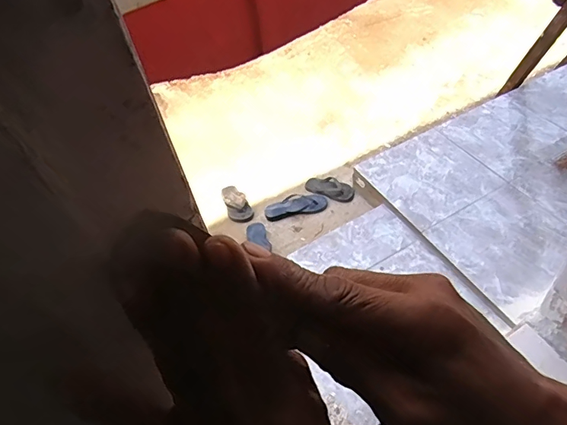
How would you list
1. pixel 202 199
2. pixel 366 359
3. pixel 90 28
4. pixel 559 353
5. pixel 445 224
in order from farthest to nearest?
pixel 202 199, pixel 445 224, pixel 559 353, pixel 366 359, pixel 90 28

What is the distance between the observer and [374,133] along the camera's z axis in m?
2.102

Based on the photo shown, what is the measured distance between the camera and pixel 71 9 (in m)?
0.142

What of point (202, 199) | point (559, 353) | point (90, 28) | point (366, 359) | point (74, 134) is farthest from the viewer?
point (202, 199)

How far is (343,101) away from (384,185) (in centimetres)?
72.8

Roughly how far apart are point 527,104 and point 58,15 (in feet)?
6.525

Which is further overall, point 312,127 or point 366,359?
point 312,127

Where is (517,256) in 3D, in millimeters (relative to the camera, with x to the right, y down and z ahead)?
(705, 134, 1319)

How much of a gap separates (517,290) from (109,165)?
51.12 inches

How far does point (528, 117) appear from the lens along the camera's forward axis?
1.719 m

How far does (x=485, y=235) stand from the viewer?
137.9 centimetres

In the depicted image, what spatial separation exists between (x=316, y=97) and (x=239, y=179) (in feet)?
1.824

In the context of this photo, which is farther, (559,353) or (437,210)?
(437,210)

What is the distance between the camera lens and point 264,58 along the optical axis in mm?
2471

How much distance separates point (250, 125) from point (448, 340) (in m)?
2.012

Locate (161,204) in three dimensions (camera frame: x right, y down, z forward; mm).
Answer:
(-53, -4, 207)

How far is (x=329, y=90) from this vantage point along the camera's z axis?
2211mm

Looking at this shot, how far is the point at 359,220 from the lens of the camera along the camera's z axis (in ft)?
4.999

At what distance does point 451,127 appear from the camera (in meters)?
1.737

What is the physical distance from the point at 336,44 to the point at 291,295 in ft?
8.216

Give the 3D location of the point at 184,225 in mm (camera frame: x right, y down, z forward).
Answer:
(-43, 5, 209)

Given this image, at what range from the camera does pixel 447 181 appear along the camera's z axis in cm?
155.1

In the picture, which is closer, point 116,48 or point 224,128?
point 116,48
